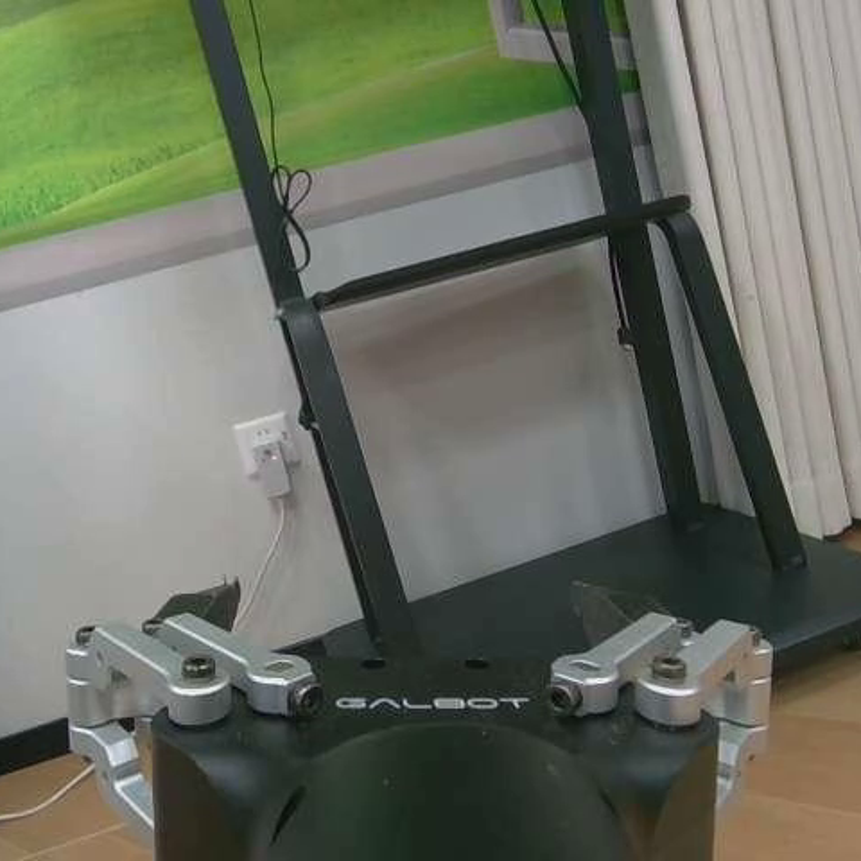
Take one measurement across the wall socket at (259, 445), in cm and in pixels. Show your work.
Real span ≈ 8.4 cm
Edges: (239, 452), (290, 435)
Apparent span = √((290 - 239)² + (452 - 435)²) = 54 px
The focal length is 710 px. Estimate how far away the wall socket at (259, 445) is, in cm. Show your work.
Depth = focal length · real span / apparent span = 710 · 8.4 / 54 = 110.4 cm
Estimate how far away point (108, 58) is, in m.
1.00
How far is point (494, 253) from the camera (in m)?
0.83
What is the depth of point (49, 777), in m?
1.06
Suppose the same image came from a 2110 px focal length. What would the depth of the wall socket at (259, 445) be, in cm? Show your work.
Depth = focal length · real span / apparent span = 2110 · 8.4 / 54 = 328.2 cm
